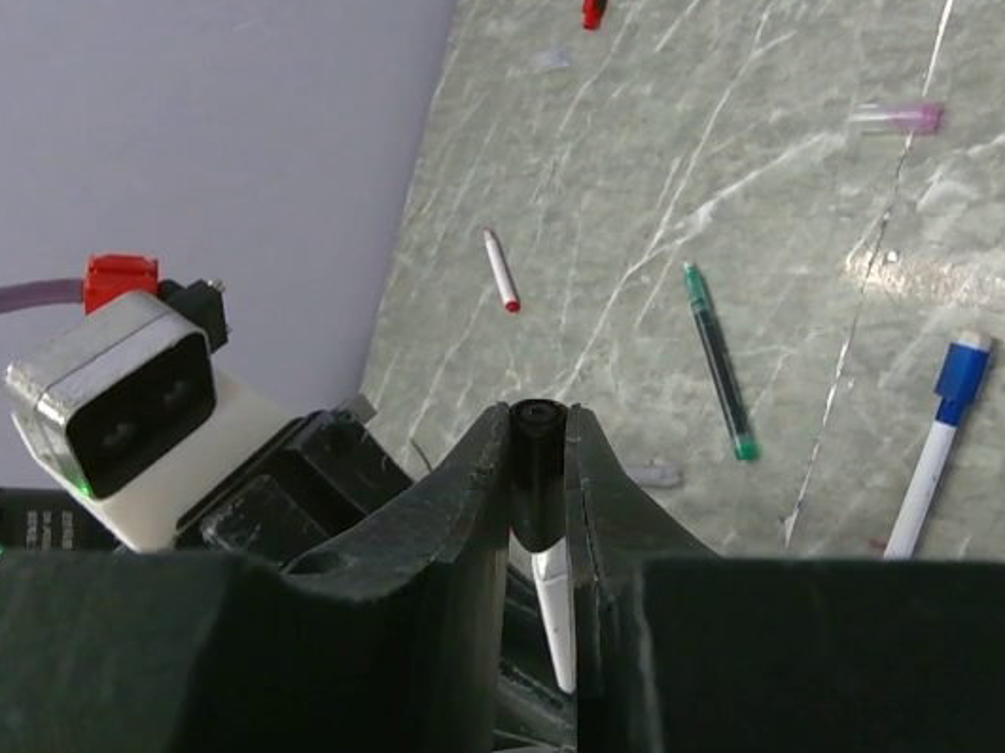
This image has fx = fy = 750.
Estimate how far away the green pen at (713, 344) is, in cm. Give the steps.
Physical span ≈ 11.9 cm
Opposite edges: (688, 263), (749, 460)
Span in the image = √((749 - 688)² + (460 - 263)²) = 206 px
Depth = focal length · physical span / span in the image = 750 · 11.9 / 206 = 43.3 cm
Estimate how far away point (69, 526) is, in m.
0.243
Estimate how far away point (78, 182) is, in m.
0.604
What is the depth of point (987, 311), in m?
0.307
